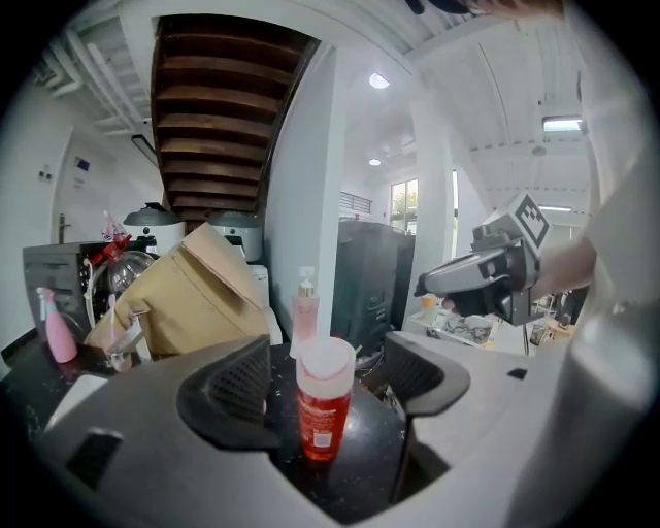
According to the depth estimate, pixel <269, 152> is 1.47 metres from the camera.
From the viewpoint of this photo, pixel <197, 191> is 1.52 metres away.
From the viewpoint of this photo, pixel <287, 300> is 1.22 metres away.
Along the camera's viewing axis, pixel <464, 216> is 3.86 metres out.
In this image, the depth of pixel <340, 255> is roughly 0.94 metres.
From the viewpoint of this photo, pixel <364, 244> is 0.94 metres away.
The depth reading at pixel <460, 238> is 4.04 metres.
